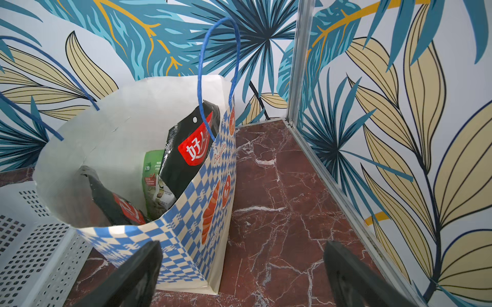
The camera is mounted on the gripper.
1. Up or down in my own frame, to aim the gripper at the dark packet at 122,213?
Down.
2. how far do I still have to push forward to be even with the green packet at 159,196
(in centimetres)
~19.1 cm.
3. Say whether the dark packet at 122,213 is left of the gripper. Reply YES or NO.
YES.
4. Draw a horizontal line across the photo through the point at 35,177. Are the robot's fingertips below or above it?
Below.
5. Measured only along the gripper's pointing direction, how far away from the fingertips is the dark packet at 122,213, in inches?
~3.0 in.
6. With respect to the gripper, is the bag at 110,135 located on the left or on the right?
Left.
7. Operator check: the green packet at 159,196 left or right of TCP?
Left.
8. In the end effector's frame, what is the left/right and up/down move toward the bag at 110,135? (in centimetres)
23.6 cm to the left, 2.7 cm down.
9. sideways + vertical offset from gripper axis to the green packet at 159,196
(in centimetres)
15.6 cm to the left, 12.9 cm down.
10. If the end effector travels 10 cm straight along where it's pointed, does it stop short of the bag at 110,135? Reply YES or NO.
YES.
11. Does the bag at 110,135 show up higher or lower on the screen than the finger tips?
Higher.
